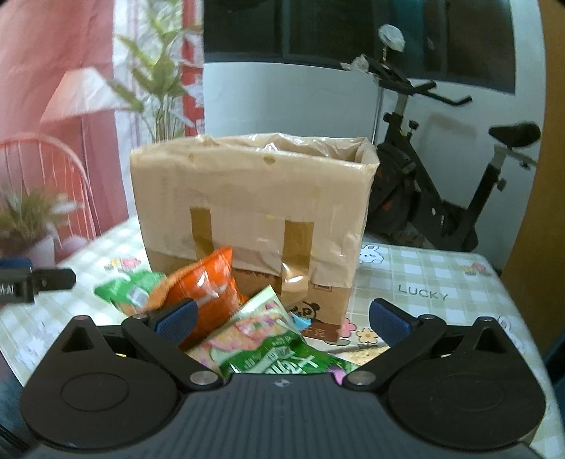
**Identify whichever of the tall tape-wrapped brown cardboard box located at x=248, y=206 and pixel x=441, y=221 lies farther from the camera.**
pixel x=441, y=221

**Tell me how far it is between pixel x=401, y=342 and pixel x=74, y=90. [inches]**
28.8 inches

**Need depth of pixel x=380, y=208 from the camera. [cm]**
145.2 centimetres

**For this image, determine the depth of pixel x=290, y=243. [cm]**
26.8 centimetres

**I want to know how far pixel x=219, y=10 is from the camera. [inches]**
42.7 inches

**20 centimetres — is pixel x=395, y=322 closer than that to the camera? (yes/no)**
yes

